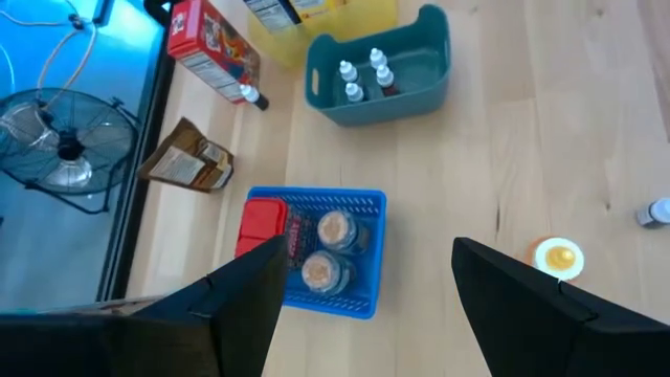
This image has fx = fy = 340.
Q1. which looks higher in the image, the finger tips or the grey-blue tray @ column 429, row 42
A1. In the image, the grey-blue tray @ column 429, row 42 appears higher than the finger tips.

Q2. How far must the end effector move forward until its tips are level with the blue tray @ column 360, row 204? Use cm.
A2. 21.3 centimetres or so.

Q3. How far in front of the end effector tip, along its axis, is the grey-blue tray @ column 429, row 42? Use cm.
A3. About 32.3 centimetres.

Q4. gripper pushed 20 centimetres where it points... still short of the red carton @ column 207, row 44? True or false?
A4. true

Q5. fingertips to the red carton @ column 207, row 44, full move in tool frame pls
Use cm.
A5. The TCP reaches the red carton @ column 207, row 44 after a tool-frame translation of 16.4 centimetres to the left, 8.3 centimetres up and 33.1 centimetres forward.

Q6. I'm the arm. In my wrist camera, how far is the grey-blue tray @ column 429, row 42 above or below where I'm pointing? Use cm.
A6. I'd say 8.4 centimetres up.

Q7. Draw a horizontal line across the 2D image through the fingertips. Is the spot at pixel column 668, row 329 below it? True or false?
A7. True.

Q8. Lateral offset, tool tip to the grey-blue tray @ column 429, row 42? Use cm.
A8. Maybe 9.3 centimetres to the right.

